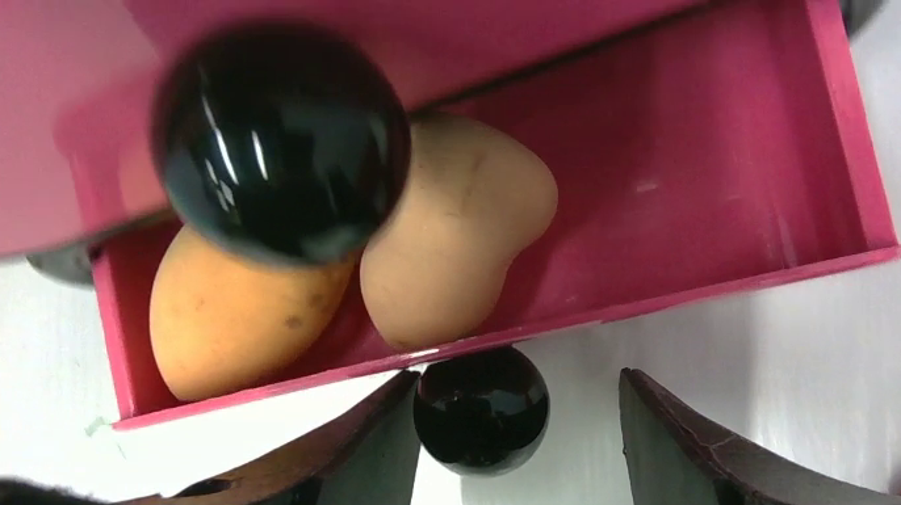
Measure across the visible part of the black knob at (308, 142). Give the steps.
True span ≈ 3.0 cm
Edge pixels: (153, 142), (409, 142)
Apparent span = 409 - 153 = 256 px
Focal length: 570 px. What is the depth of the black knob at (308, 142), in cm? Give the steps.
Distance = focal length * true span / apparent span = 570 * 3.0 / 256 = 6.7 cm
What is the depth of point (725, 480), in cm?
7.7
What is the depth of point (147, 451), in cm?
18.6
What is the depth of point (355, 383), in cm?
17.0
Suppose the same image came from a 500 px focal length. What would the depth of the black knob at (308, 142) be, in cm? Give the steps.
Distance = focal length * true span / apparent span = 500 * 3.0 / 256 = 5.9 cm
